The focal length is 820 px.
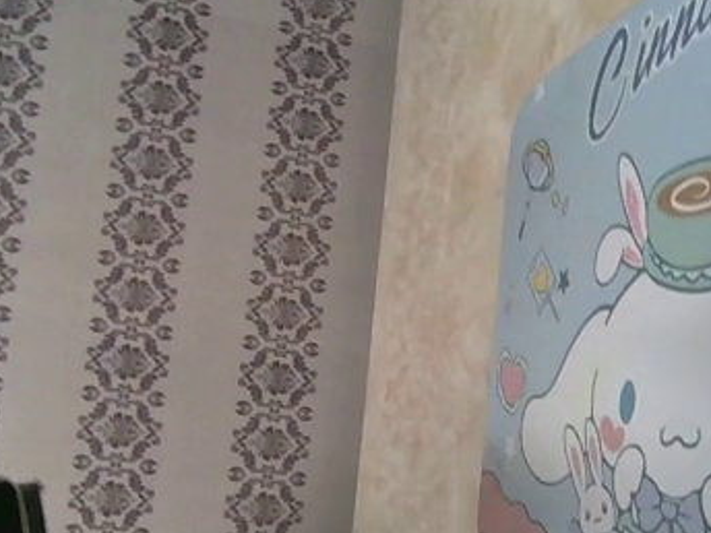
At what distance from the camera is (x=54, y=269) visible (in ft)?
2.342

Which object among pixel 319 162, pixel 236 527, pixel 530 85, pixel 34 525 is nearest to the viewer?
pixel 34 525

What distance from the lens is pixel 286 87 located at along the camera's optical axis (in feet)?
2.577

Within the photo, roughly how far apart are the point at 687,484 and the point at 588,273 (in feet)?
0.186

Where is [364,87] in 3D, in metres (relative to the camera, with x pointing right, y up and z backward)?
(0.010, 0.169, -0.802)

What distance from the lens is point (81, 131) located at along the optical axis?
0.738 m

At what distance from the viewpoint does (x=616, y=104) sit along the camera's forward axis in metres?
0.173

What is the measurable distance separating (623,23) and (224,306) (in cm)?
59.8

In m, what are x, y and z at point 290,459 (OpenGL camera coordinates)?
(-0.059, -0.176, -0.729)

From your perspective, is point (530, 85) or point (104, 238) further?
point (104, 238)

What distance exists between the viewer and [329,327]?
29.80 inches

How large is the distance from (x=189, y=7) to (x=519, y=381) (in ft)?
2.165

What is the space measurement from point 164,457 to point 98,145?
281 millimetres

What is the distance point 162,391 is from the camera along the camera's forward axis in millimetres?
716

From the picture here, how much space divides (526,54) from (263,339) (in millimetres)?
393

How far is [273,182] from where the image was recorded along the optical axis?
0.769 metres

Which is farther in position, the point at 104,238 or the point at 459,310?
the point at 104,238

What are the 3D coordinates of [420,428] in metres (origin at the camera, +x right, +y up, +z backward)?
(0.043, -0.107, -0.527)

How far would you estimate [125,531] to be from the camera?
2.262ft

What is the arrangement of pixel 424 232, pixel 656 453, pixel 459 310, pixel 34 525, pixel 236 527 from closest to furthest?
pixel 656 453
pixel 34 525
pixel 459 310
pixel 424 232
pixel 236 527

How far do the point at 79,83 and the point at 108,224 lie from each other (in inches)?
4.98

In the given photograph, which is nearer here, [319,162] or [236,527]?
[236,527]

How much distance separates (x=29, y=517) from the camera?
0.217 metres
